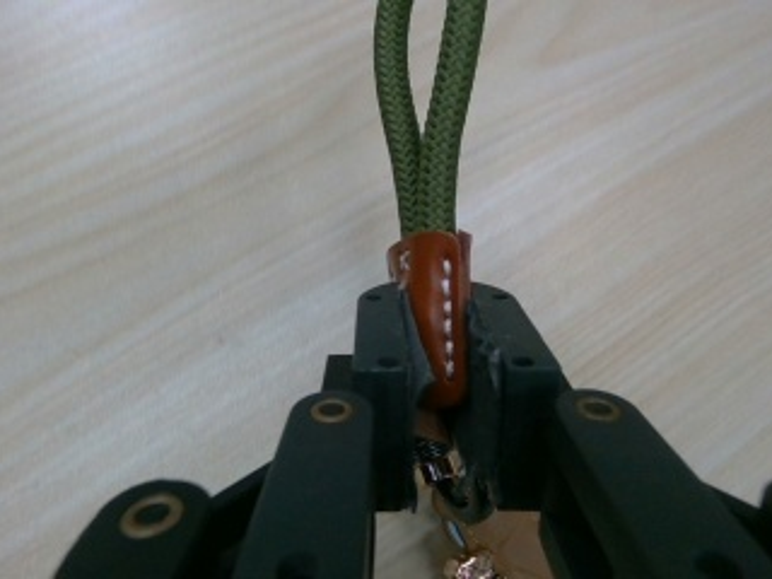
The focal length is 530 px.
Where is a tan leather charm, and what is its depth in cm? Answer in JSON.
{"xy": [428, 259], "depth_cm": 8.9}
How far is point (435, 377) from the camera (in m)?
0.086
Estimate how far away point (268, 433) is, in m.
0.136
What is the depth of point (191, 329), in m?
0.144
